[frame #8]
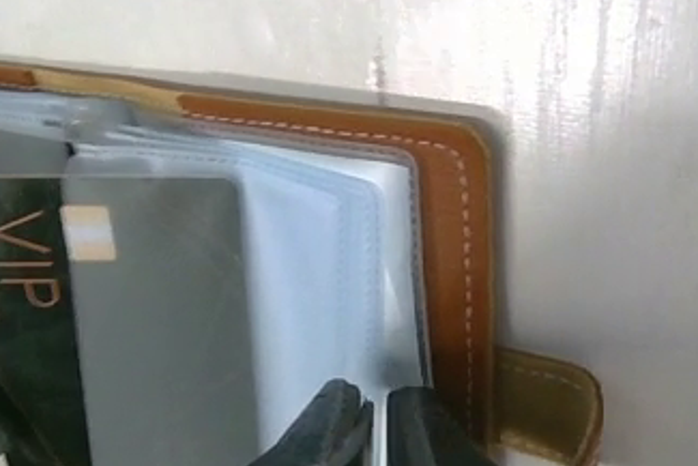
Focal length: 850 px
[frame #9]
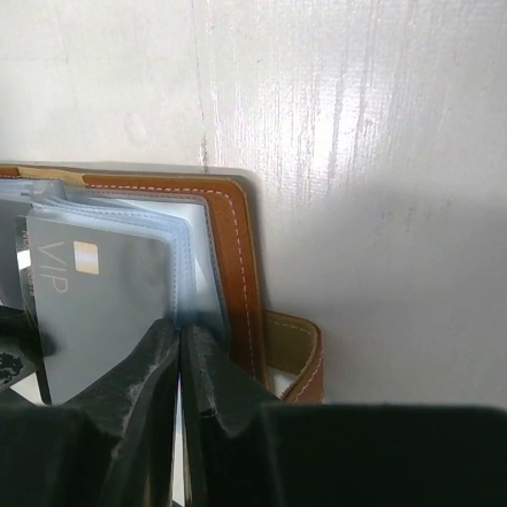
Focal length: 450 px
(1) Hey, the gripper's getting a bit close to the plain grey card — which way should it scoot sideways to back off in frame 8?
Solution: right
